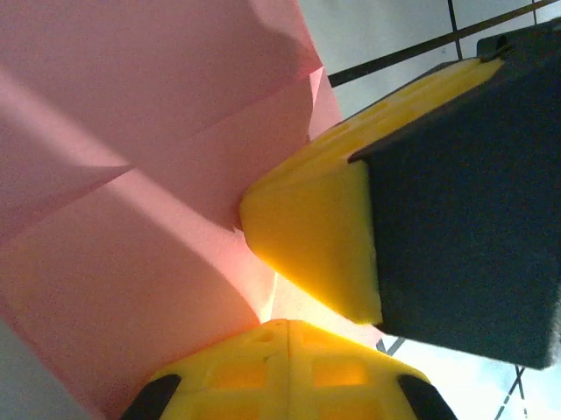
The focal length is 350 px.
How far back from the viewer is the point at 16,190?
0.205 ft

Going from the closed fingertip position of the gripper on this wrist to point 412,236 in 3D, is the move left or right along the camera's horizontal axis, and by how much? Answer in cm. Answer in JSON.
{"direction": "right", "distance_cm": 2.2}

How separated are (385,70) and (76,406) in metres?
0.132

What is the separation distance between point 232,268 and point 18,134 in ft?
0.174

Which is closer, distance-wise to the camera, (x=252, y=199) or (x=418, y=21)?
(x=252, y=199)

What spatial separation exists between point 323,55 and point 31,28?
0.075 m

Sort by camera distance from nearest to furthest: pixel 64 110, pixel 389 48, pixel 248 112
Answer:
1. pixel 64 110
2. pixel 248 112
3. pixel 389 48

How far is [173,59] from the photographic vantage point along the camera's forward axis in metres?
0.079

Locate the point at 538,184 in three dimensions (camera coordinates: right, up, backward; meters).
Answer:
(0.040, 0.004, -0.053)

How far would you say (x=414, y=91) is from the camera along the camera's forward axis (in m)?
0.082

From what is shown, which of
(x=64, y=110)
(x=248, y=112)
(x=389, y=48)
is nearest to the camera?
(x=64, y=110)

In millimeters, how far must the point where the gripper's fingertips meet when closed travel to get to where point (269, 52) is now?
78

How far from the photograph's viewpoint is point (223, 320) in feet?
0.291

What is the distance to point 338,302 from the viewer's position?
7.1 cm

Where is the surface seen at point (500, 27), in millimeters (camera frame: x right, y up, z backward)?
(115, 96, -179)

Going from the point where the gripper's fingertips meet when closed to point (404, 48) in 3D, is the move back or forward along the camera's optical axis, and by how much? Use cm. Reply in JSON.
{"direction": "forward", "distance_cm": 3.7}

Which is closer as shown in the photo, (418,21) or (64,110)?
(64,110)

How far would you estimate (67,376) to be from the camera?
0.224 feet

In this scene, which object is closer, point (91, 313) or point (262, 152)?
point (91, 313)

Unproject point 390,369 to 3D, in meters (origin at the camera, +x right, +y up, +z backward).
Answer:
(0.021, -0.030, -0.066)

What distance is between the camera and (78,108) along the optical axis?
0.222ft

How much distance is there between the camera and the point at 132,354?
0.076 m

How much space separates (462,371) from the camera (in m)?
0.168

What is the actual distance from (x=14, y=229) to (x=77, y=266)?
1.3 centimetres

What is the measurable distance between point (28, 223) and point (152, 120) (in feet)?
0.104

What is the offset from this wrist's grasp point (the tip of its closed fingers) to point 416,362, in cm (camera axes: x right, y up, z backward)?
(5.6, -2.9, -4.9)

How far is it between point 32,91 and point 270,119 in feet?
0.176
